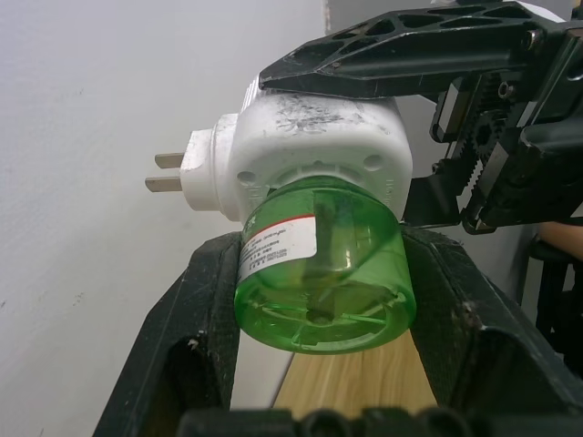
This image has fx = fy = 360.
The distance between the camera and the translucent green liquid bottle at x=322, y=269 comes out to 7.1 centimeters.
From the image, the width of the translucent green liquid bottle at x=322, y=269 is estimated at 3.7 centimeters.
